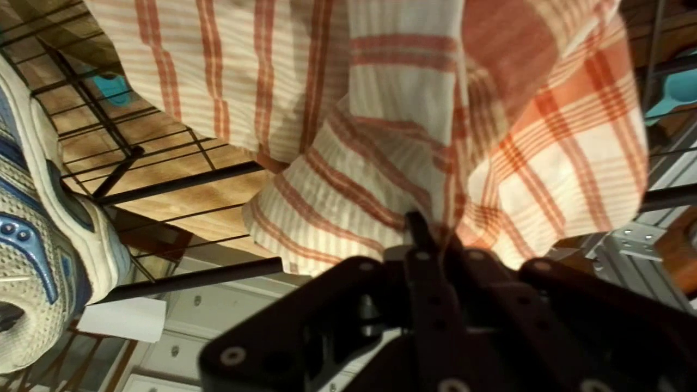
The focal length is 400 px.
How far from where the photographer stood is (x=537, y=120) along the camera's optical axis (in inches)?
7.82

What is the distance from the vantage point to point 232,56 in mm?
210

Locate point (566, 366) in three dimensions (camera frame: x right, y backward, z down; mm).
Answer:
(40, -74, 31)

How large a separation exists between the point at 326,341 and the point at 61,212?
0.255 m

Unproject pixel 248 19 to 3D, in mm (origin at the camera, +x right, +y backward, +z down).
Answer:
(-51, -196, -88)

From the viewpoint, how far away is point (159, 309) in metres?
1.419

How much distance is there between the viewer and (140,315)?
1.395 m

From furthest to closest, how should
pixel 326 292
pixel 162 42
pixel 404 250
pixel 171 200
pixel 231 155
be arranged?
pixel 171 200
pixel 231 155
pixel 162 42
pixel 404 250
pixel 326 292

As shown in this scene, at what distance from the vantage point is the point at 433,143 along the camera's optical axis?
15.5cm

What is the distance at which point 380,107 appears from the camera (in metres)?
0.168

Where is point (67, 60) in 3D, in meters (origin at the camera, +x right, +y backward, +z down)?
(-0.355, -0.501, -0.173)

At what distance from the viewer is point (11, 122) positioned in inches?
9.14

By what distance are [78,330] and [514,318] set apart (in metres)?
1.631

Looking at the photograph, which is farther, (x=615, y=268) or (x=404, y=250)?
(x=615, y=268)

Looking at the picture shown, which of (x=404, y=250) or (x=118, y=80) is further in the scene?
(x=118, y=80)

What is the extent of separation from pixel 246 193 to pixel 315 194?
0.502 metres

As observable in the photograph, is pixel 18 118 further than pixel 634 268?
No

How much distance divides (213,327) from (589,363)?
180.0 centimetres

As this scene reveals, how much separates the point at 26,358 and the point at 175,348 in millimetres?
1484

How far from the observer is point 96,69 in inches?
20.00

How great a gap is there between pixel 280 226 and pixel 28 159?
16.9cm

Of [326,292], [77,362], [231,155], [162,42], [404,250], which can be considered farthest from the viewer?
[77,362]

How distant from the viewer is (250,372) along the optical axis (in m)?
0.082
